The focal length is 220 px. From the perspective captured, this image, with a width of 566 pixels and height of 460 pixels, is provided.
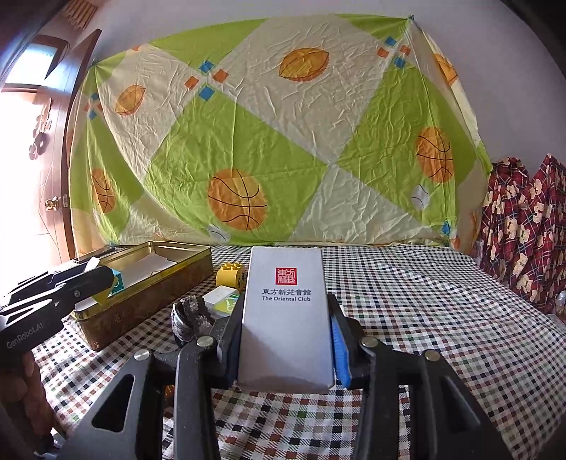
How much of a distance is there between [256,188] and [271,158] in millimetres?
84

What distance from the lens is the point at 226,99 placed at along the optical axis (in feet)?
1.528

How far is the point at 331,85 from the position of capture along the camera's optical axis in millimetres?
444

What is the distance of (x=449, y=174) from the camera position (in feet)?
1.498

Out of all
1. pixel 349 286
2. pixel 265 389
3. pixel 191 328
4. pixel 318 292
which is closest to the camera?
pixel 265 389

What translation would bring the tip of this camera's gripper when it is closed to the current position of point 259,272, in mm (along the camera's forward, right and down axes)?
(-17, -15, -21)

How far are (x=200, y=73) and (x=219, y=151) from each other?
0.270 meters

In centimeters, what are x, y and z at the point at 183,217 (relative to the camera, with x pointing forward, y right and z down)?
(56.9, -29.0, -7.6)

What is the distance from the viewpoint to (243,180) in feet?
1.700

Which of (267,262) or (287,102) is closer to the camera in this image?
(267,262)

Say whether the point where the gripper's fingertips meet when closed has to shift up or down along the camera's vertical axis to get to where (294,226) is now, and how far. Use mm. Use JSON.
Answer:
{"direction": "up", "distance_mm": 78}

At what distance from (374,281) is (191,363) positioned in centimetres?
34.3

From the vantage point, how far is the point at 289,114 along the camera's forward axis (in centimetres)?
47.2

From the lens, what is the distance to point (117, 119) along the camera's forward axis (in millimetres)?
472

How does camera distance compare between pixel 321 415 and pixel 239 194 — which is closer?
pixel 321 415

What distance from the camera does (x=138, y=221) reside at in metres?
0.579

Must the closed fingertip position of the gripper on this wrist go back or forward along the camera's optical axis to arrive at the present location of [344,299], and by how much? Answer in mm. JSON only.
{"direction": "forward", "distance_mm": 169}

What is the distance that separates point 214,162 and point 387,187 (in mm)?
447

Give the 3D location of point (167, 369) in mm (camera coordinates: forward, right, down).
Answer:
(64, -45, 48)

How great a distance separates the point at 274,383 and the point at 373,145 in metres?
0.550

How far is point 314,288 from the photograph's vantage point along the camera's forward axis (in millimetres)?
106

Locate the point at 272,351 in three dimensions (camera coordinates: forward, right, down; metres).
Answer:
(0.085, -0.005, 0.046)

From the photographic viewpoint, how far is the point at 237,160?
50.6cm

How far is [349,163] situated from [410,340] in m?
0.426

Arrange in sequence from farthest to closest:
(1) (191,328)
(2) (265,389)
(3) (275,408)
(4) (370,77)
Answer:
(4) (370,77) > (1) (191,328) > (3) (275,408) > (2) (265,389)

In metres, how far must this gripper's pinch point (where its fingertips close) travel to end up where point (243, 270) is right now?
0.231
